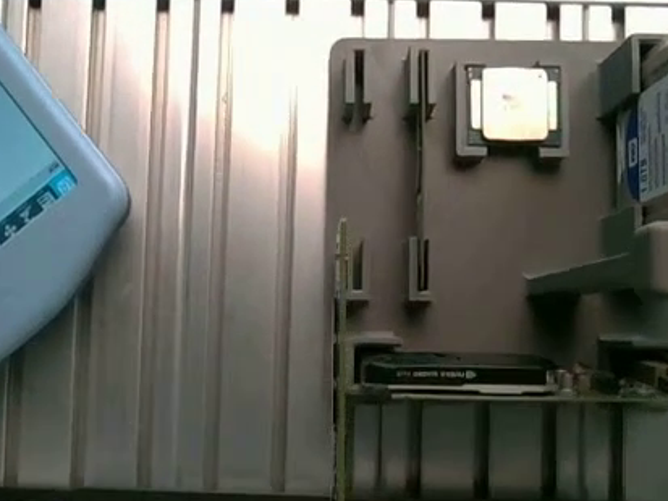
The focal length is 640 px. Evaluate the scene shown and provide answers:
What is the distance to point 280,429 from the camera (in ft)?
1.199

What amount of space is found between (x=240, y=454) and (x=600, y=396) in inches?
7.79

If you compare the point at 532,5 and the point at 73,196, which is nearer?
the point at 73,196

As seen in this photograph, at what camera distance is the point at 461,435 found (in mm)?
371

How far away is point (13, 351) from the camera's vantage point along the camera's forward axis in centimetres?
33.8

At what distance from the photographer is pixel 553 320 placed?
372 millimetres

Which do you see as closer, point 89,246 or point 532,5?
point 89,246

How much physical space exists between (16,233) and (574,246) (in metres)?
0.315

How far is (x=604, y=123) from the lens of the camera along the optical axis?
1.282 ft

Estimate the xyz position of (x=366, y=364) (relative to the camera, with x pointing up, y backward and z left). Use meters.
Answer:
(-0.054, -0.301, -0.015)

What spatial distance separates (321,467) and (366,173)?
0.175m

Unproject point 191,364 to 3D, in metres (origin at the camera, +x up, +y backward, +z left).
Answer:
(-0.067, -0.369, 0.084)

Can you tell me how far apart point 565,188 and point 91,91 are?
290 millimetres

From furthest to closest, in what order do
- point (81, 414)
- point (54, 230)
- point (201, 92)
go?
point (201, 92)
point (81, 414)
point (54, 230)

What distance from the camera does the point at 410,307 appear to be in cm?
36.9

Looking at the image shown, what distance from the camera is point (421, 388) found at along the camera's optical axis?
0.294 metres

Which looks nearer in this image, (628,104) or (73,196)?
(73,196)

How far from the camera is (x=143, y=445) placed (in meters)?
0.361

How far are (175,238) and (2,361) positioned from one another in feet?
0.389

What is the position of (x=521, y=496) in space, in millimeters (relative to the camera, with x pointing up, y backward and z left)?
(-146, -367, -111)

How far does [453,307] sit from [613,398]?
104 mm

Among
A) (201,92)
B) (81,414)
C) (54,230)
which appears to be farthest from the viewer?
(201,92)

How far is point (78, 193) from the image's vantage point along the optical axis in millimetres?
342
